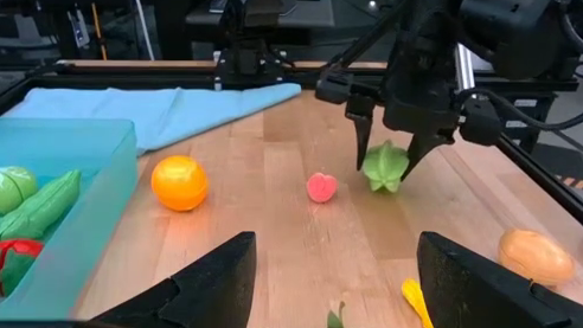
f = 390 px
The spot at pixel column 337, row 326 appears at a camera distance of 25.0 cm.
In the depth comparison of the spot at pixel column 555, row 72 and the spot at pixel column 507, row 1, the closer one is the spot at pixel column 507, row 1.
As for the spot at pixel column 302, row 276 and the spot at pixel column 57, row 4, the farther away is the spot at pixel column 57, row 4.
